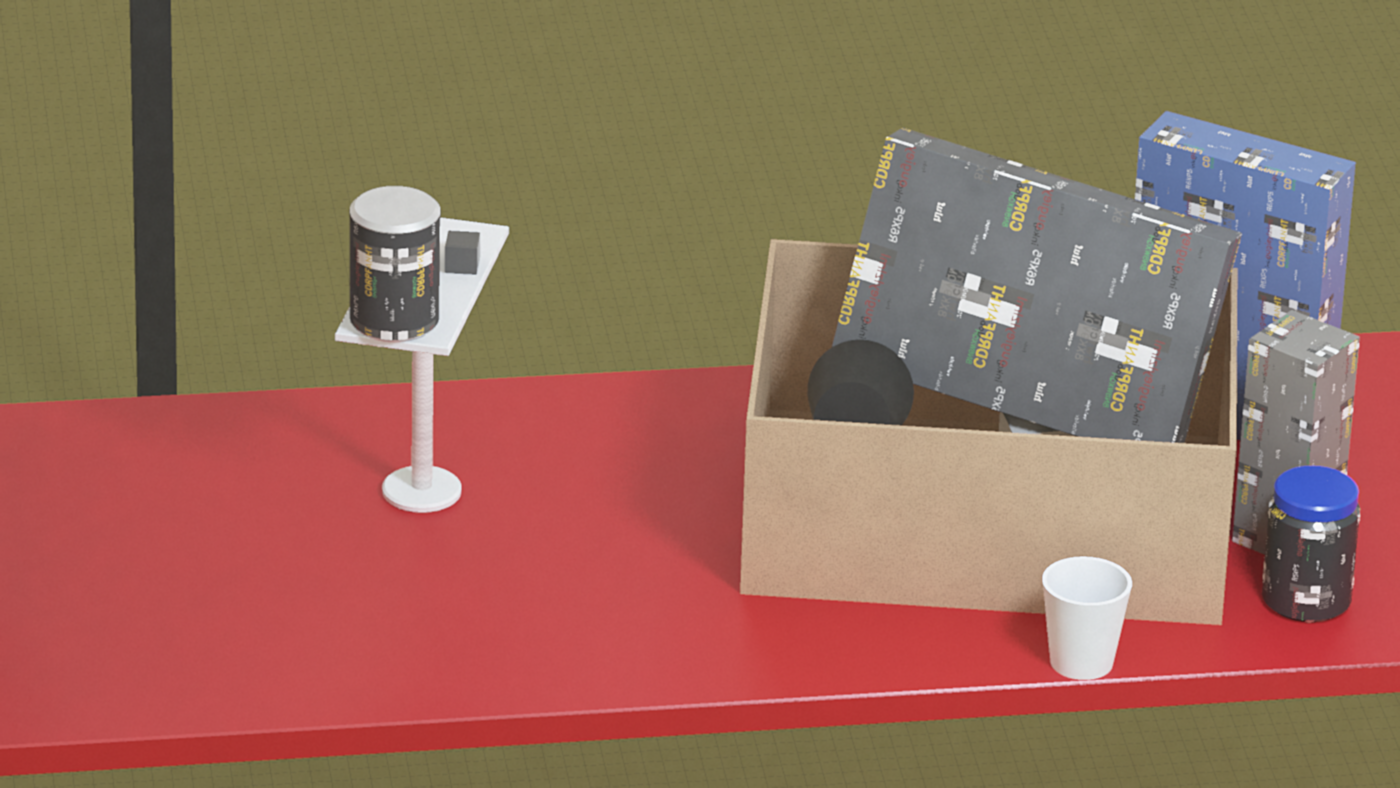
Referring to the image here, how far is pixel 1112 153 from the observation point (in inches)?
311.73

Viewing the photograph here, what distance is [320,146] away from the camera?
787.8 centimetres

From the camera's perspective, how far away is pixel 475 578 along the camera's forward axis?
17.765ft

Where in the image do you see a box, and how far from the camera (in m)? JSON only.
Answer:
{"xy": [1037, 291], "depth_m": 5.453}

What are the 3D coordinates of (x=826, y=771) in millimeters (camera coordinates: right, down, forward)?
(132, 393, 6755)

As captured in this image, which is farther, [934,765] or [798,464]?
[934,765]

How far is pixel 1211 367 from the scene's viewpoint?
220.54 inches

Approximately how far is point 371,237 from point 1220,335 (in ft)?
2.562

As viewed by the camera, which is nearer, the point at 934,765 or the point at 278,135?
the point at 934,765

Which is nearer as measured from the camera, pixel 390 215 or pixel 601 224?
pixel 390 215

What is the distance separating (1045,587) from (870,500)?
17.1 centimetres

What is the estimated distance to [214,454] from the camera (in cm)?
557.2

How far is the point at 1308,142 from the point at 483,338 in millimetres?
1123

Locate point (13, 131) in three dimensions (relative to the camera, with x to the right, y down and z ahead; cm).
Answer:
(-83.4, -31.9, 788.8)

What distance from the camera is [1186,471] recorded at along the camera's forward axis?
5312 millimetres

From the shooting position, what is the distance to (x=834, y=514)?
17.582 feet

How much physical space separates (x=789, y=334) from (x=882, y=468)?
0.314m

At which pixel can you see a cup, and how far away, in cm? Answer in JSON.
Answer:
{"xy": [1084, 614], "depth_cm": 526.5}

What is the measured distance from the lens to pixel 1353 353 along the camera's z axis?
5404mm
